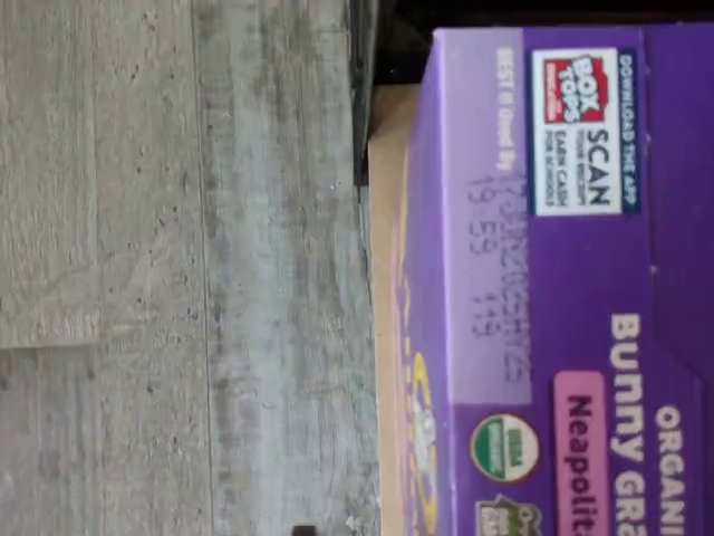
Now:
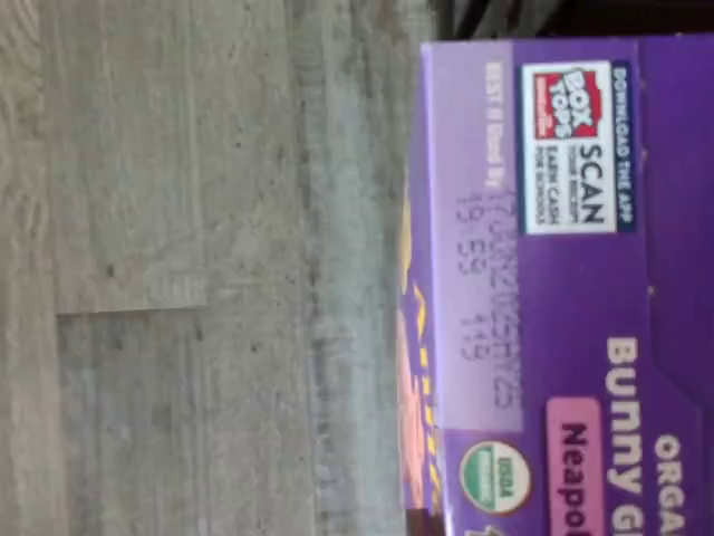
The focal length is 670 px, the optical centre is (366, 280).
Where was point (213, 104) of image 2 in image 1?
[113, 127]
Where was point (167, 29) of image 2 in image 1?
[68, 50]
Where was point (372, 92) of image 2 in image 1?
[283, 115]
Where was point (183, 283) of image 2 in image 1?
[75, 317]
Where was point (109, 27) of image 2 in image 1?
[8, 49]
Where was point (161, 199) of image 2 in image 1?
[54, 227]
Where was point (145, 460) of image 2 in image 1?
[30, 511]
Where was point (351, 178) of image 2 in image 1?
[261, 205]
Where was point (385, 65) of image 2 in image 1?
[297, 87]
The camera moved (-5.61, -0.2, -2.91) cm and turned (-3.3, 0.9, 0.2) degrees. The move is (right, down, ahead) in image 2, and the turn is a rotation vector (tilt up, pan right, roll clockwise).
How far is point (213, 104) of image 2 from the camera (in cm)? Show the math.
Same point in image 1: (113, 127)
Lens distortion: small
Corrected for the turn = (113, 127) rotated by (3.3, -0.9, -0.2) degrees = (96, 86)
Disparity in x = 96 - 213 = -117 px
Pixels from centre = 96 - 366 = -270 px
Depth = (focal length * move right - pixels from centre * move ahead) / disparity = (670 * (-5.61) - (-270) * (-2.91)) / (-117) = (-3758.7 - 785.7) / (-117) = -4544.4 / (-117) = 38.8 cm
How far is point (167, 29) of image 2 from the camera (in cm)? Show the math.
Same point in image 1: (68, 50)
Lens distortion: small
Corrected for the turn = (68, 50) rotated by (3.3, -0.9, -0.2) degrees = (48, 5)
Disparity in x = 48 - 167 = -119 px
Pixels from centre = 48 - 366 = -318 px
Depth = (focal length * move right - pixels from centre * move ahead) / disparity = (670 * (-5.61) - (-318) * (-2.91)) / (-119) = (-3758.7 - 925.38) / (-119) = -4684.08 / (-119) = 39.4 cm
